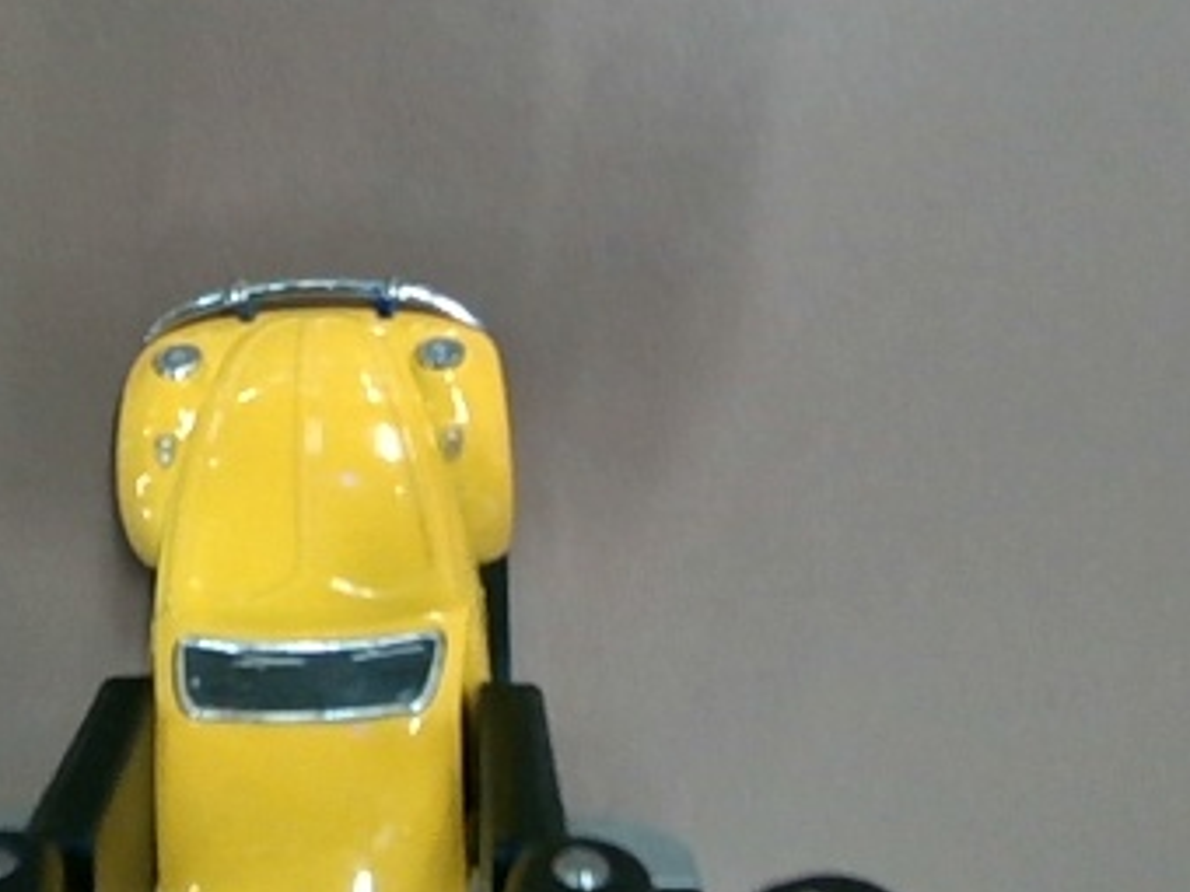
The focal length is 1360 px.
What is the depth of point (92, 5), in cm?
17.1
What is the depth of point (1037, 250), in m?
0.173
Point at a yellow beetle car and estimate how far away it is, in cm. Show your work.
Position in the image: (313, 435)
Edge pixels: (159, 690), (477, 690)
Size in pixels = 477 - 159 = 318 px
True size ≈ 3.5 cm
Depth = focal length × true size / size in pixels = 1360 × 3.5 / 318 = 15.0 cm
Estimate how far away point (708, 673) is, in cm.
17.7
